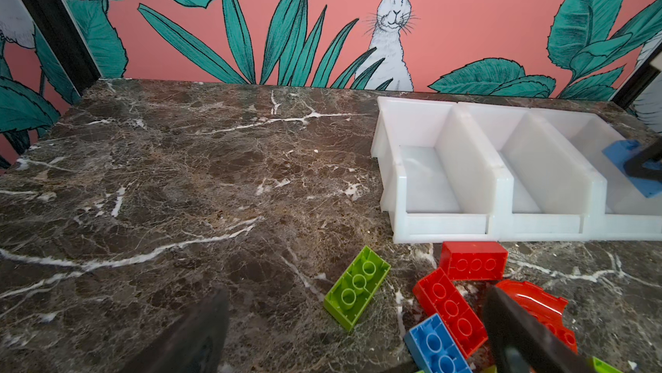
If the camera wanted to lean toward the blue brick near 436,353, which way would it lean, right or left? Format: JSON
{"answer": "right"}
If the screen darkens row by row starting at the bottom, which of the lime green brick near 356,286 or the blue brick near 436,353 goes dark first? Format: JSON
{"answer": "the blue brick"}
